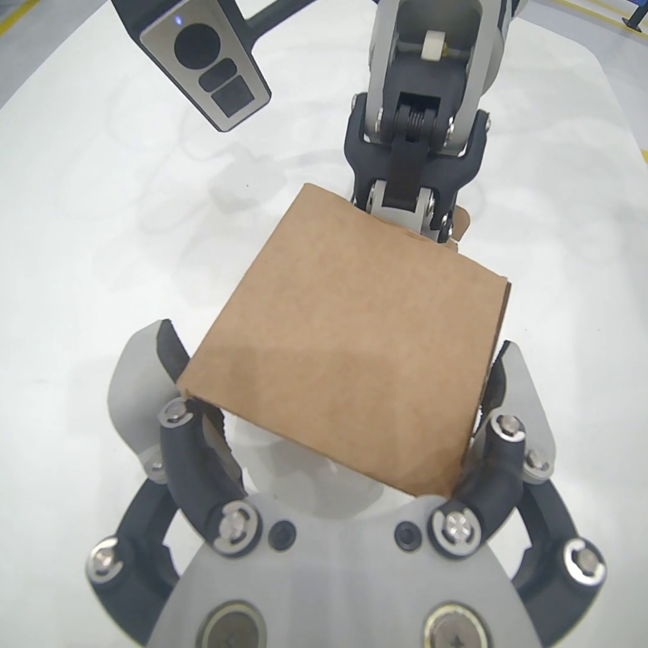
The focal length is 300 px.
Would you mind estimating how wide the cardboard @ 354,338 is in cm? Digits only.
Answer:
8.6
